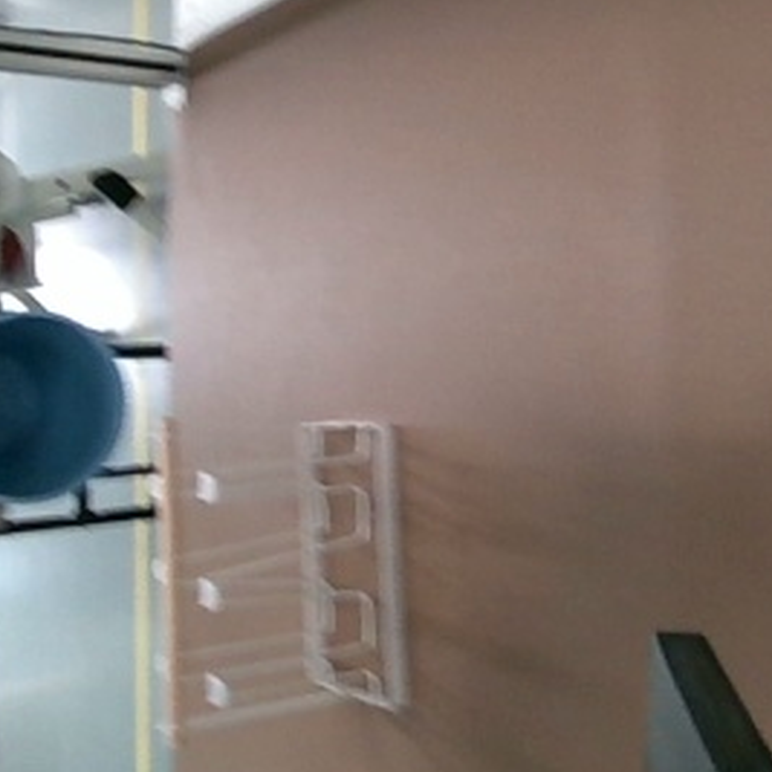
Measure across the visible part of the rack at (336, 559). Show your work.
Actual size ≈ 22.9 cm
Edge pixels: (274, 462), (289, 711)
Apparent size = √((289 − 274)² + (711 − 462)²) = 249 px
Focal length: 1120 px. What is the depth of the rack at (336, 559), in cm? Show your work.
Depth = focal length × actual size / apparent size = 1120 × 22.9 / 249 = 103.0 cm
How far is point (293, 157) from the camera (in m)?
1.090
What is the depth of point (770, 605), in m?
0.614
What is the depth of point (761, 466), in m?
0.624
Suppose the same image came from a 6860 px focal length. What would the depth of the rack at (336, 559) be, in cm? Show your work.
Depth = focal length × actual size / apparent size = 6860 × 22.9 / 249 = 630.9 cm
